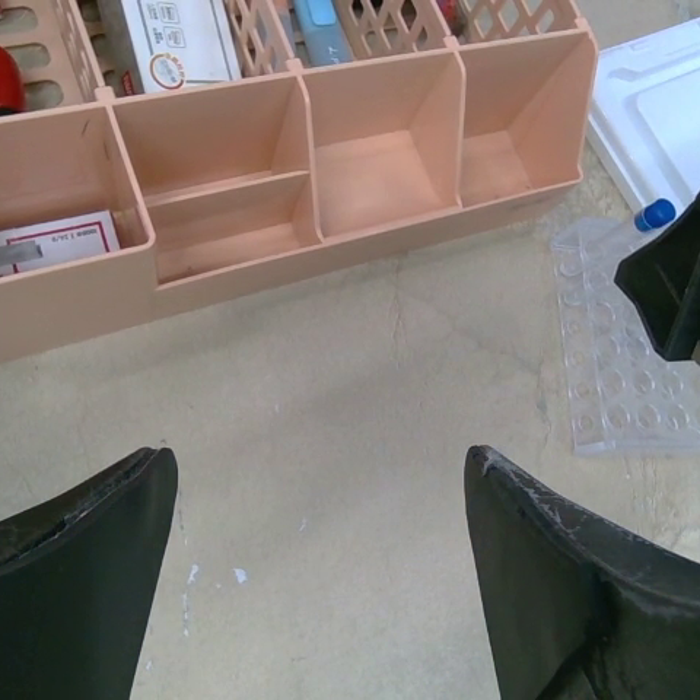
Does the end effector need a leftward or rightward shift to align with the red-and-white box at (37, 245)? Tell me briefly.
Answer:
Hmm, left.
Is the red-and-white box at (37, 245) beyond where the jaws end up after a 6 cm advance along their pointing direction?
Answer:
yes
